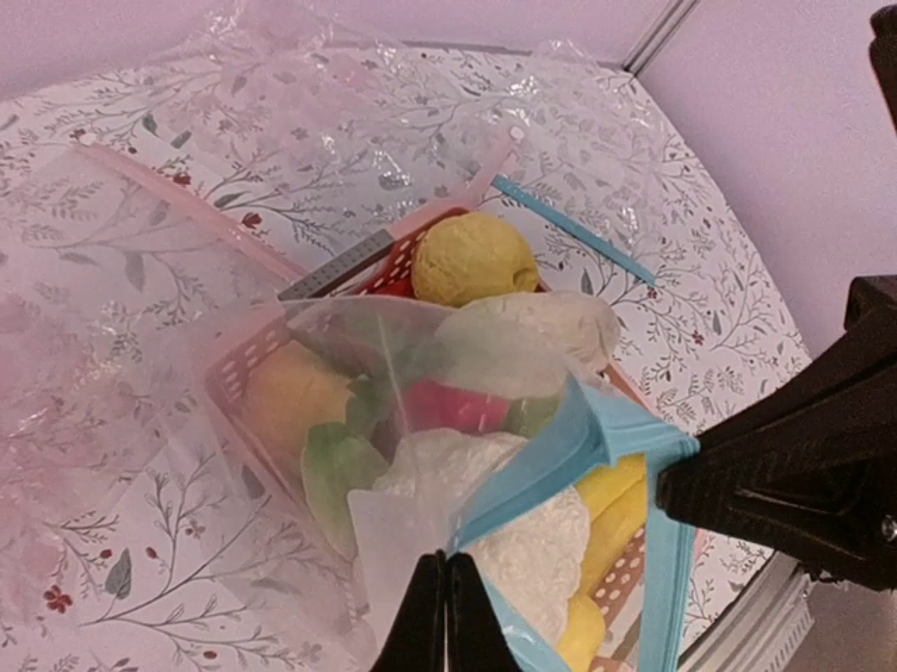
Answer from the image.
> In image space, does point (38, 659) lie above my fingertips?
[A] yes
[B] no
B
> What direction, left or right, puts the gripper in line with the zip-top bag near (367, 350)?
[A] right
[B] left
B
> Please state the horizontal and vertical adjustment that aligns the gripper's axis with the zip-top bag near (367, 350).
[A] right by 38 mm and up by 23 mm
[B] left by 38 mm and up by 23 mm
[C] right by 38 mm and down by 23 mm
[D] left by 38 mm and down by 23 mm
D
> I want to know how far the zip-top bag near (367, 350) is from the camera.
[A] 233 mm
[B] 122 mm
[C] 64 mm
A
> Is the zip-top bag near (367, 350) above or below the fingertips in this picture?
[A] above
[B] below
A
